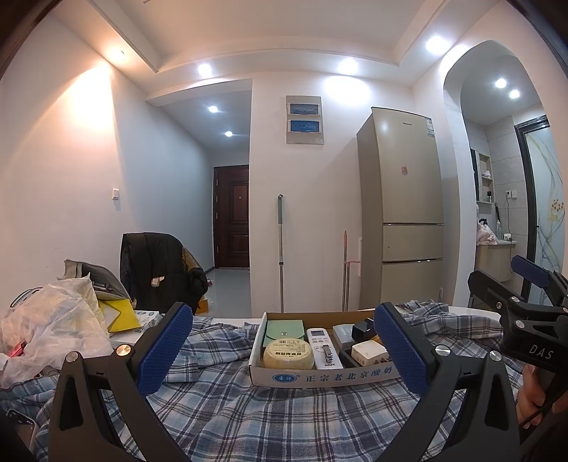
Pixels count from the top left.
How far from the camera would you say the spot at pixel column 339, row 372 is, in inches?
=> That's 9.6 inches.
Give me the depth of the spot at pixel column 244, row 129. (Unit: inches)
=> Roughly 123.3 inches from the viewpoint.
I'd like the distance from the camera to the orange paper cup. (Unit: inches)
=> I can't spot any orange paper cup.
Guess how far the beige fridge is from the lens. (Unit: inches)
=> Close to 49.7 inches.
